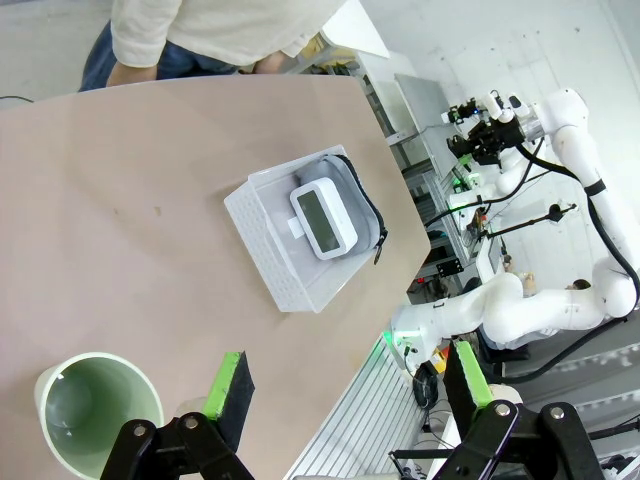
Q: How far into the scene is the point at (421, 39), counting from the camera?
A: 2.693 m
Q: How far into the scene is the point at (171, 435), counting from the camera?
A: 0.090 m
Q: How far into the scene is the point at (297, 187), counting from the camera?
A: 0.668 m
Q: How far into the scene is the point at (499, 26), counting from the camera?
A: 2.278 m
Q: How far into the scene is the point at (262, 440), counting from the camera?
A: 0.457 m
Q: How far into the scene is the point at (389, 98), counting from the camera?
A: 1.829 m
